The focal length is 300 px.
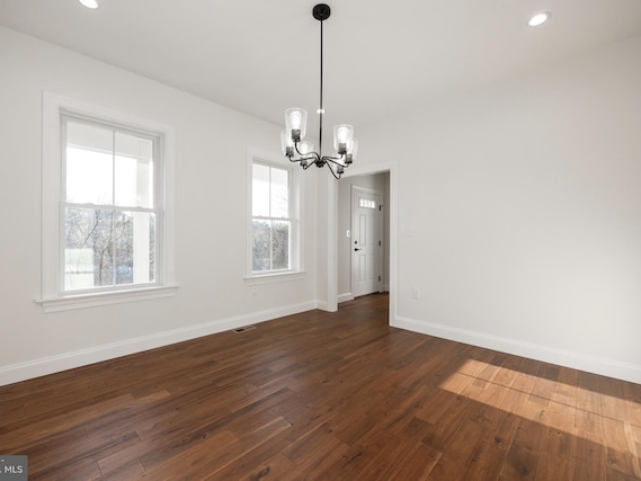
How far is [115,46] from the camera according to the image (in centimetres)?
263

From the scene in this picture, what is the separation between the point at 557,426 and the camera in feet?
6.61

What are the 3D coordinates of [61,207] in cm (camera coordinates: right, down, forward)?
(-237, -30, 267)

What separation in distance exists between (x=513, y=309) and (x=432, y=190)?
5.22 feet

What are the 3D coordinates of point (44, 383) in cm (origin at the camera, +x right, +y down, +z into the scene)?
(-228, 118, 240)

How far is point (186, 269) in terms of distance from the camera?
3.49 metres

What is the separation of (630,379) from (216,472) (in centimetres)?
337

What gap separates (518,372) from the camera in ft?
9.23

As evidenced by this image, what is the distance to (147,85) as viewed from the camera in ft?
10.4

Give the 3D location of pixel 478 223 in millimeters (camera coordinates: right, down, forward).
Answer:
(1774, -191, 3482)

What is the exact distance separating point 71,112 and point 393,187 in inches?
143

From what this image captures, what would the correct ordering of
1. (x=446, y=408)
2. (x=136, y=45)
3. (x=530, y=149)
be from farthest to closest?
(x=530, y=149), (x=136, y=45), (x=446, y=408)

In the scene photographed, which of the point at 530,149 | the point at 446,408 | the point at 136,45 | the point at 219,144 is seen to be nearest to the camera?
the point at 446,408

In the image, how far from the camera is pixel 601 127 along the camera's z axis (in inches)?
110

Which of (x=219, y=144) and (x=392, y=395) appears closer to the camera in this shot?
(x=392, y=395)

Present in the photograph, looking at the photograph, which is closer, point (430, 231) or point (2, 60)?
point (2, 60)

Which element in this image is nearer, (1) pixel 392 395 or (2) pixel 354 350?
(1) pixel 392 395

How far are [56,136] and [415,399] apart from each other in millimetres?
3732

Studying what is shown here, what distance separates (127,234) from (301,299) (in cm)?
265

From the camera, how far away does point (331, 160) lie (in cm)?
263

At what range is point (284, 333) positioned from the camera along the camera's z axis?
3739mm

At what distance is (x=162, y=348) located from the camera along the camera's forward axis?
10.5 feet

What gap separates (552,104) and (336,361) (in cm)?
327
